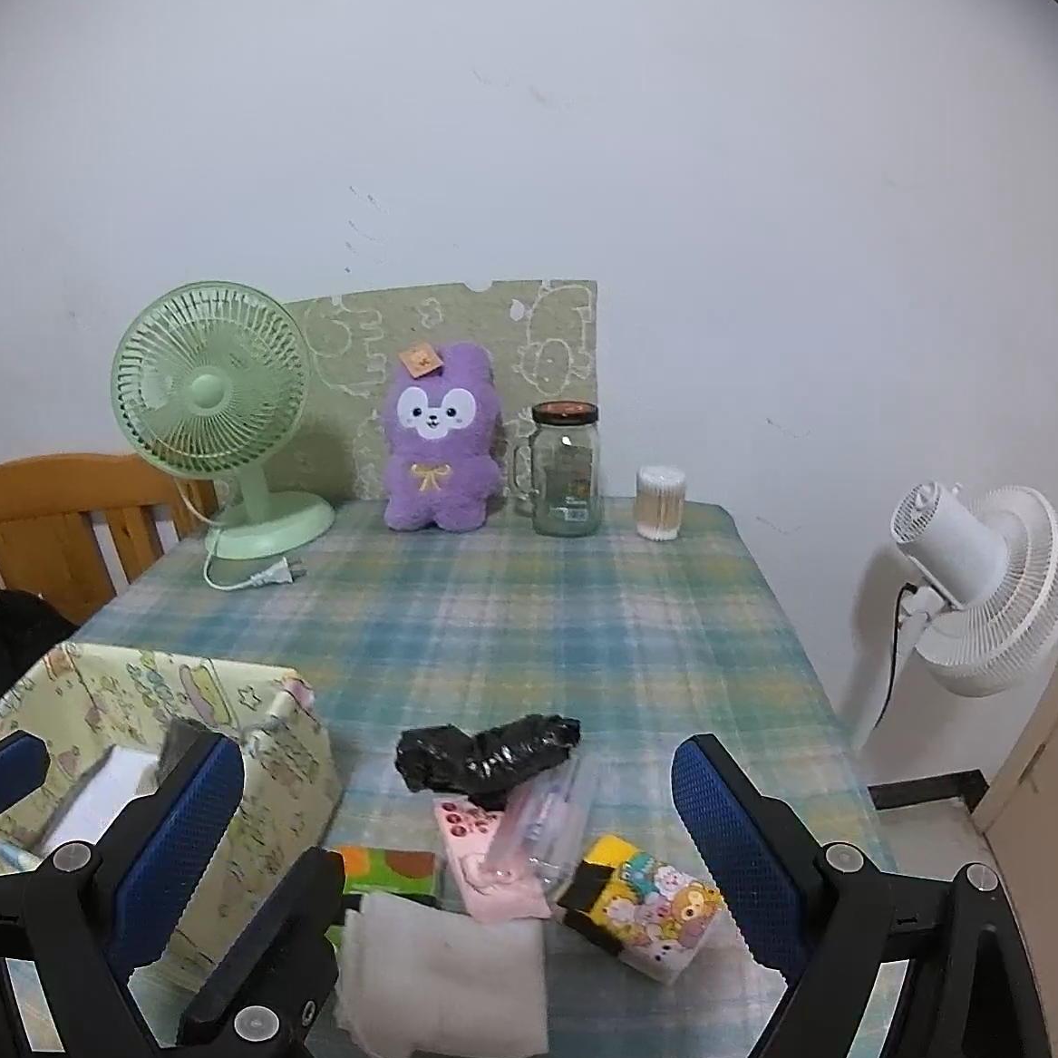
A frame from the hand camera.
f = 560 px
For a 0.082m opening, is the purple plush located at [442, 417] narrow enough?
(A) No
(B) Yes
A

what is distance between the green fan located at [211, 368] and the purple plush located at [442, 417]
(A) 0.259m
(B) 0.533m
A

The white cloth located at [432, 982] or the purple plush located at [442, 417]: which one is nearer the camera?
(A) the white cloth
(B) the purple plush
A

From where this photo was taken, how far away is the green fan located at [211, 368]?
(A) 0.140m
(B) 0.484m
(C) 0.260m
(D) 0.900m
B

